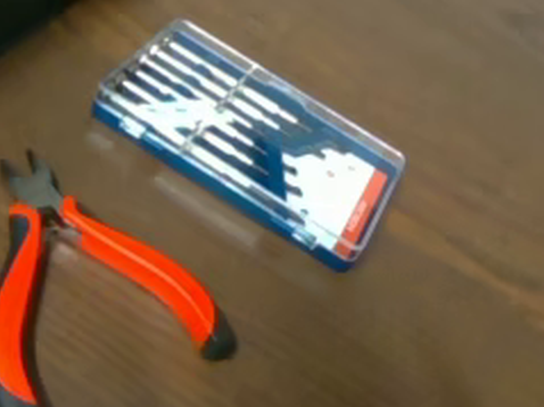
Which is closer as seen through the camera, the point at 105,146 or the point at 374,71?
the point at 105,146

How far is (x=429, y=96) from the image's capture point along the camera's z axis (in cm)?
41.1

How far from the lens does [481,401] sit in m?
0.295

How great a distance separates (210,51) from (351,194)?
3.99 inches

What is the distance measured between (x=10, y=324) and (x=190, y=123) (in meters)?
0.123

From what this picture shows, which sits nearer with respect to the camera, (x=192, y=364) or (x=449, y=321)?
(x=192, y=364)

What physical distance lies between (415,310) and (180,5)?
0.648ft

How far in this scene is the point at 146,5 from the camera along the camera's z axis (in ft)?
1.226

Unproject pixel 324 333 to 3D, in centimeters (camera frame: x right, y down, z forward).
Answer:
(2.0, 4.9, 28.9)

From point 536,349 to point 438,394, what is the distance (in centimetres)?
6.1

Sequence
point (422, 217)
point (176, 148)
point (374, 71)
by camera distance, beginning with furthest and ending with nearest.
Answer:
point (374, 71), point (422, 217), point (176, 148)

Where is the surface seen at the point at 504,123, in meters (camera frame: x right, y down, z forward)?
(0.134, -0.046, 0.420)

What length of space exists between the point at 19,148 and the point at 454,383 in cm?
19.4

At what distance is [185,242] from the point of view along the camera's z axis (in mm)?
292

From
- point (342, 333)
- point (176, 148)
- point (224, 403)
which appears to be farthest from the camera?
point (176, 148)

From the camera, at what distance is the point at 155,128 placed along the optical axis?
0.316 m

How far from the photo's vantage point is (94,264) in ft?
0.892

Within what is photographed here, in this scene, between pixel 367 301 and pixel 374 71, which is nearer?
pixel 367 301

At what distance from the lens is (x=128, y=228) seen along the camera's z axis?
0.941 feet

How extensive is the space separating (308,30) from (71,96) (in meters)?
0.149

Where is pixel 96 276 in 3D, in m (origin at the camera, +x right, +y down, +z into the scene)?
(-0.062, 0.025, 0.269)

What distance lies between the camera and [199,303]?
0.266 m

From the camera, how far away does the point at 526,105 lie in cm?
44.2
